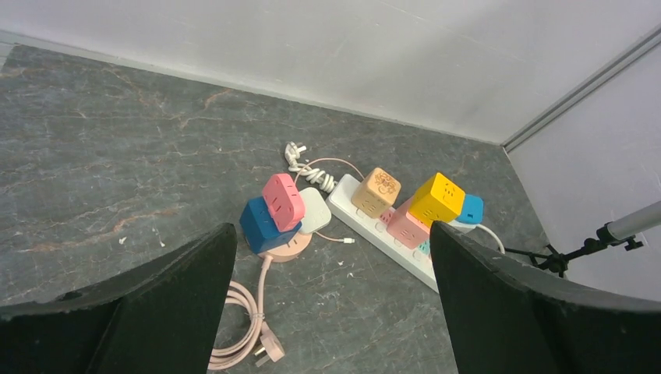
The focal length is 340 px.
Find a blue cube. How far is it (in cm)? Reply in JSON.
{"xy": [265, 238], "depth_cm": 42.8}
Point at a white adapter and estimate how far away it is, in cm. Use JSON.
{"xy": [315, 220], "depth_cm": 51.1}
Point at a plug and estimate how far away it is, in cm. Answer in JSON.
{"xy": [271, 347], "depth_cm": 41.6}
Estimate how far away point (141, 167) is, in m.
0.495
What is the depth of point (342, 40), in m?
0.634
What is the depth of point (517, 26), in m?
0.664
